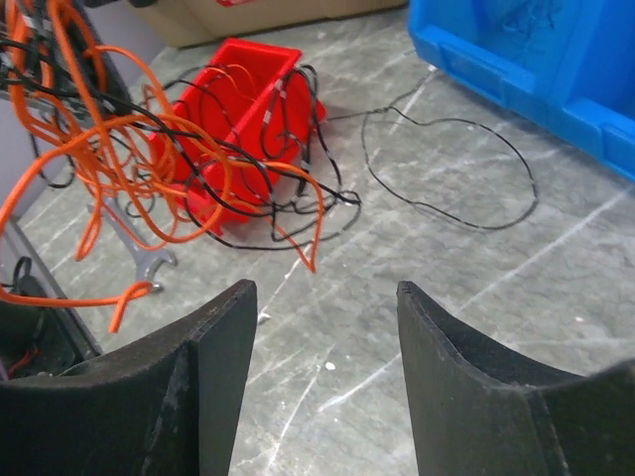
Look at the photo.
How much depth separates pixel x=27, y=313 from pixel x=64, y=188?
172 mm.
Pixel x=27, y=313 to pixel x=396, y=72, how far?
476 mm.
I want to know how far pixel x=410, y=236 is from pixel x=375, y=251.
31 mm.
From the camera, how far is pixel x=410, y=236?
340 mm.
